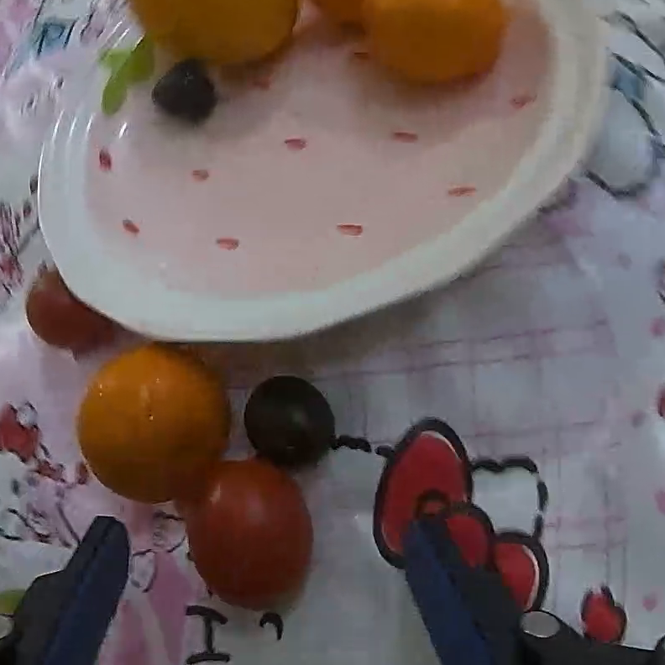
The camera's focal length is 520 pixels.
Query: Edge to edge, how wide is the glossy black grape at (290, 421)?
a. 0.9 in
b. 3.3 in
c. 1.4 in
d. 2.2 in
Result: a. 0.9 in
Query: Please report the distance between the lens and the smooth small orange at (154, 421).
a. 1.6 in
b. 4.9 in
c. 2.8 in
Result: b. 4.9 in
Query: What's the distance to the shiny red tomato at (253, 531) from the camera position?
a. 10.0 in
b. 4.7 in
Result: b. 4.7 in
